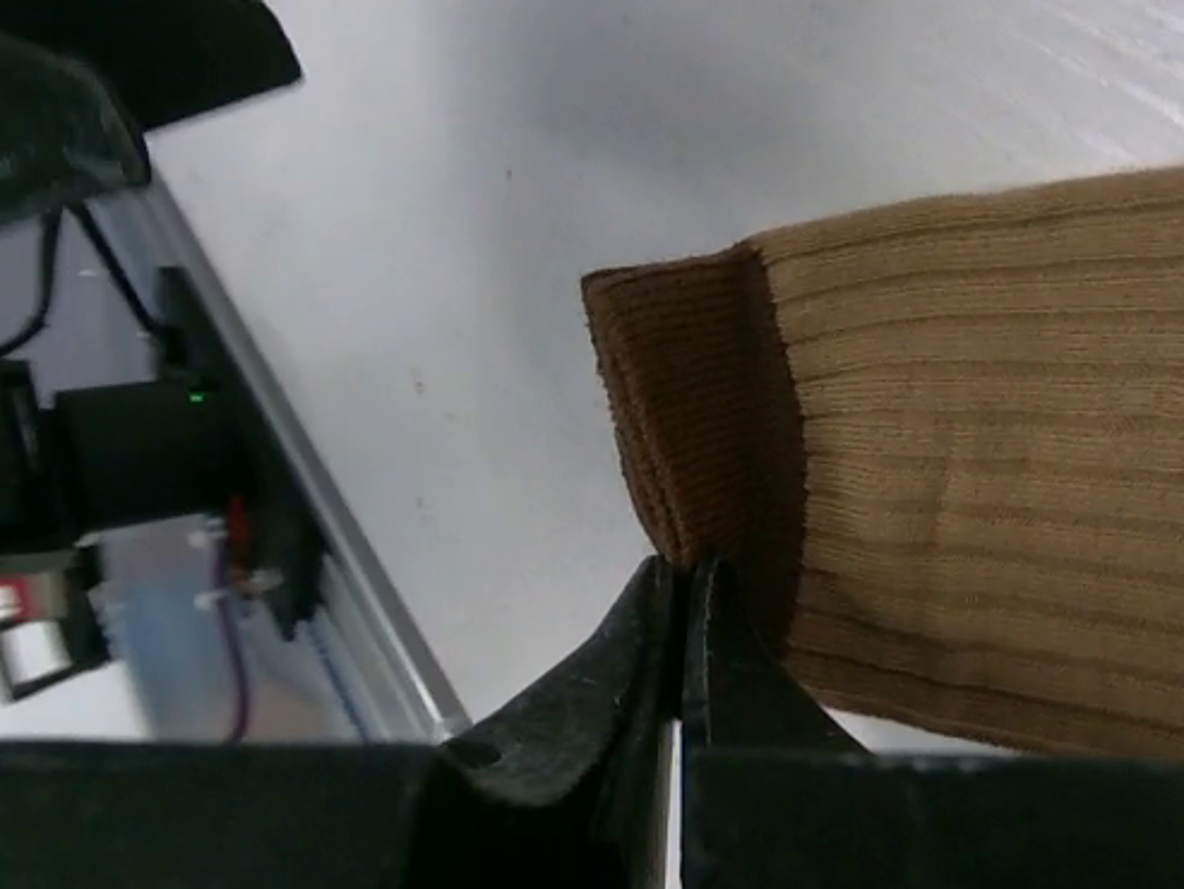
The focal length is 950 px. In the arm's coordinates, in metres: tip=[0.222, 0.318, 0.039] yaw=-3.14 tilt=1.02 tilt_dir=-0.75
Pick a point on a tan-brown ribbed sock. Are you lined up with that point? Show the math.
Tan-brown ribbed sock: at (1084, 467)
Going straight down, the gripper lands at: (750, 562)
Offset right in the image ~ 0.050 m
Offset up in the image ~ 0.025 m
Image right, in the arm's axes = (cos(yaw), sin(yaw)) = (cos(-3.14), sin(-3.14)) = (-1.000, -0.002)
Image up, in the arm's axes = (-sin(yaw), cos(yaw)) = (0.002, -1.000)
Move = offset right * image right + offset up * image up = 0.050 * (-1.000, -0.002) + 0.025 * (0.002, -1.000) = (-0.050, -0.025) m
Target = tip + move = (0.222, 0.318) + (-0.050, -0.025) = (0.172, 0.293) m
Length of the move = sqrt((-0.050)**2 + (-0.025)**2) = 0.056 m
Lined up (within 0.02 m)? 0.056 >= 0.02, so no
